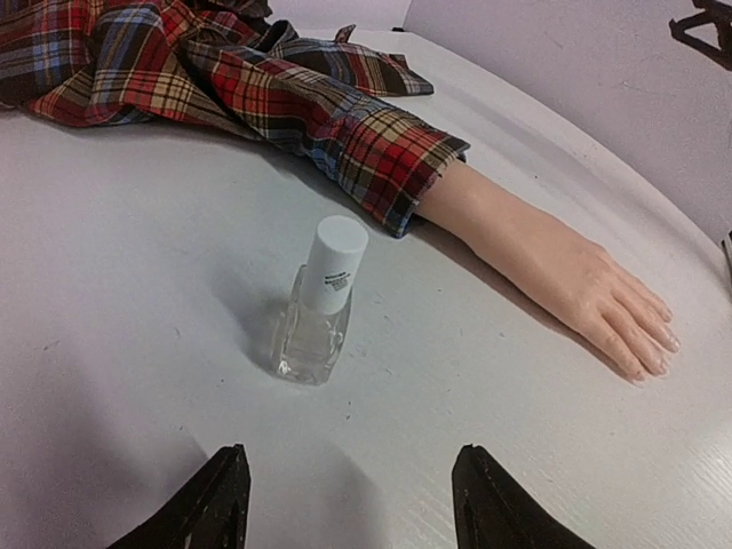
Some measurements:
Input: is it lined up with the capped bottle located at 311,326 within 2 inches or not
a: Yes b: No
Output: a
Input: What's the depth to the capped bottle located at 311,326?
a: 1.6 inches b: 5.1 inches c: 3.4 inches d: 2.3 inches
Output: b
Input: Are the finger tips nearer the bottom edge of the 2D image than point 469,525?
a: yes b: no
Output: b
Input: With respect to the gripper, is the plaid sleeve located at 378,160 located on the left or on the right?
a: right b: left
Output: a
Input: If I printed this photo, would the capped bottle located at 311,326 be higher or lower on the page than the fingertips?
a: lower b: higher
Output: b
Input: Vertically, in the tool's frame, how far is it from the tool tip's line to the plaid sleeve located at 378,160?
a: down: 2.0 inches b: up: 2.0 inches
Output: b
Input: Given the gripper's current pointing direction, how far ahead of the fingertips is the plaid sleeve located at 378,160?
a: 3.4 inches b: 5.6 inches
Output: b
